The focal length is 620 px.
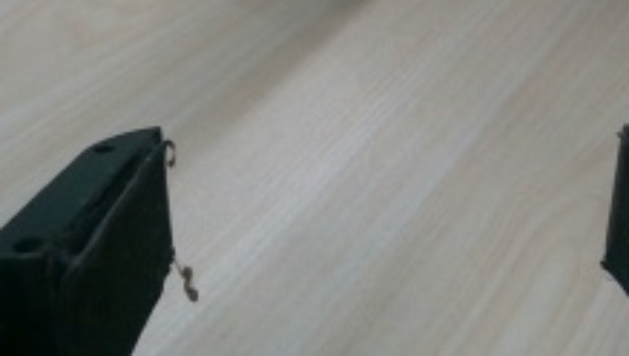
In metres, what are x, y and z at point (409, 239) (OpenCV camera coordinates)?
(0.030, 0.019, 0.197)

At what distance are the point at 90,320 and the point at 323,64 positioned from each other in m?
0.172

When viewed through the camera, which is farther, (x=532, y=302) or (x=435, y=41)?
(x=435, y=41)

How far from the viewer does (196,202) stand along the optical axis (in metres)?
0.197

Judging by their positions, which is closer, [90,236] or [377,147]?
[90,236]

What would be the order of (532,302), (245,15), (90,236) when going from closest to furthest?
(90,236), (532,302), (245,15)

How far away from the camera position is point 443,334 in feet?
0.599

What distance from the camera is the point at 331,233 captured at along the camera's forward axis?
0.196 metres

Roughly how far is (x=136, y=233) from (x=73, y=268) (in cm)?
1.6

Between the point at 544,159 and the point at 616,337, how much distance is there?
63 millimetres

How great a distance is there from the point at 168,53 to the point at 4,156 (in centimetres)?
6.5

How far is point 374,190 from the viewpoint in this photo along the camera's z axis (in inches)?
8.07

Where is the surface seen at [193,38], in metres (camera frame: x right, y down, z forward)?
(-0.045, -0.052, 0.231)

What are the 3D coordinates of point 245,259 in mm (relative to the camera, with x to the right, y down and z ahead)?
(-20, 24, 189)

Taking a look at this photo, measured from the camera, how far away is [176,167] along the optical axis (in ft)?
0.665

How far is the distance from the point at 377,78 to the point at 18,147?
0.124m

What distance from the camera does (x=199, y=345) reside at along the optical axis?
0.574 feet

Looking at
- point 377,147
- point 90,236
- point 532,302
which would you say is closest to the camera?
point 90,236

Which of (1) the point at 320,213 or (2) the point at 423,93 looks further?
(2) the point at 423,93

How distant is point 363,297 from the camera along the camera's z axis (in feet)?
0.611

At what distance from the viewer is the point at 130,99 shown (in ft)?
0.703

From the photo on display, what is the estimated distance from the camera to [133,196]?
0.080 m

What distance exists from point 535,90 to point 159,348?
0.527ft
